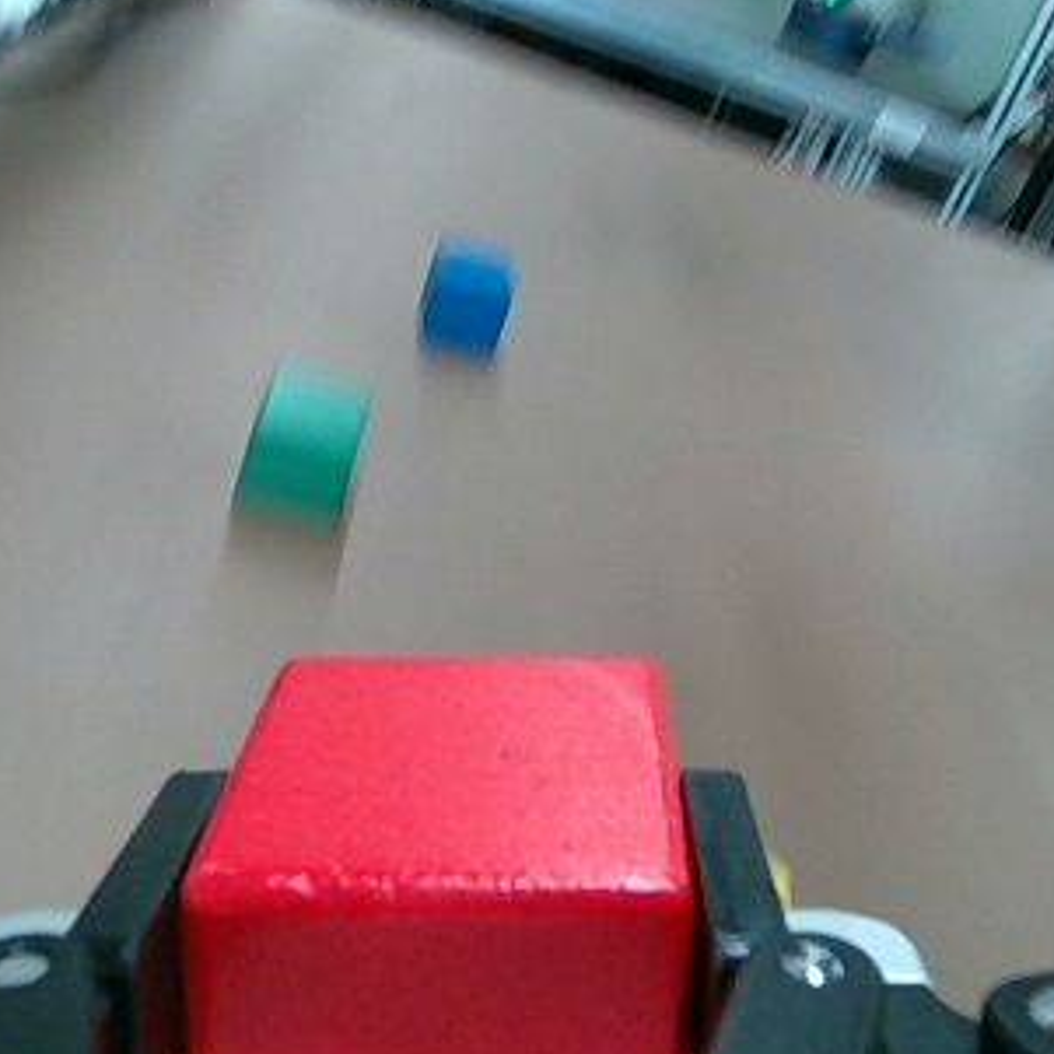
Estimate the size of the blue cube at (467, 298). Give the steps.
Actual size ≈ 6.9 cm
Edges: (455, 348), (482, 242)
Apparent size = √((482 - 455)² + (348 - 242)²) = 109 px
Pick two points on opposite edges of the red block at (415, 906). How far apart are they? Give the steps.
Actual size ≈ 4.5 cm
Edges: (187, 906), (695, 906)
Apparent size = 695 - 187 = 508 px
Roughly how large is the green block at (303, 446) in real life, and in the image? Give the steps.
Actual size ≈ 6.9 cm
Edges: (286, 510), (323, 375)
Apparent size = √((323 - 286)² + (510 - 375)²) = 140 px
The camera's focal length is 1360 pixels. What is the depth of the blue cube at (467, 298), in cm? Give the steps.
Distance = focal length · actual size / apparent size = 1360 · 6.9 / 109 = 86.1 cm
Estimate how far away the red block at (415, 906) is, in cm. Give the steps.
Distance = focal length · actual size / apparent size = 1360 · 4.5 / 508 = 12.0 cm
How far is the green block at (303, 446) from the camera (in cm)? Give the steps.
Distance = focal length · actual size / apparent size = 1360 · 6.9 / 140 = 67.0 cm
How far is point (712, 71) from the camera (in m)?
2.238
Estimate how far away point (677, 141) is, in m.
1.576
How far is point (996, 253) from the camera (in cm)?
161.7
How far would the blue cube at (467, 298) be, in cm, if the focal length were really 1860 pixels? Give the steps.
Distance = focal length · actual size / apparent size = 1860 · 6.9 / 109 = 117.7 cm
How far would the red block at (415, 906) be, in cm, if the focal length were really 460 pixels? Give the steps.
Distance = focal length · actual size / apparent size = 460 · 4.5 / 508 = 4.1 cm
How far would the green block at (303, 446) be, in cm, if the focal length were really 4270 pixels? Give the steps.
Distance = focal length · actual size / apparent size = 4270 · 6.9 / 140 = 210.4 cm
